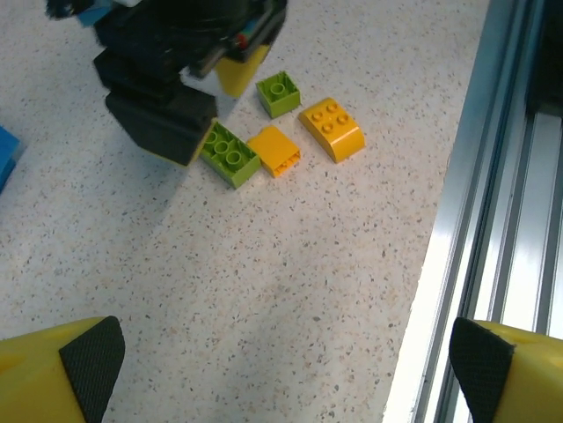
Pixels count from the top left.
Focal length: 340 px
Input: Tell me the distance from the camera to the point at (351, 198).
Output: 0.293 meters
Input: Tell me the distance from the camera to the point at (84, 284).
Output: 0.284 meters
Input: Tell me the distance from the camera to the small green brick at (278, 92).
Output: 0.333 meters
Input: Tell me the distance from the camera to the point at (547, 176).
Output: 0.284 meters
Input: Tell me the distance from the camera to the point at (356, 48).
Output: 0.363 meters
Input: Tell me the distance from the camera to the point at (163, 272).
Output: 0.282 meters
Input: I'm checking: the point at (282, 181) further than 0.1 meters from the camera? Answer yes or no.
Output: yes
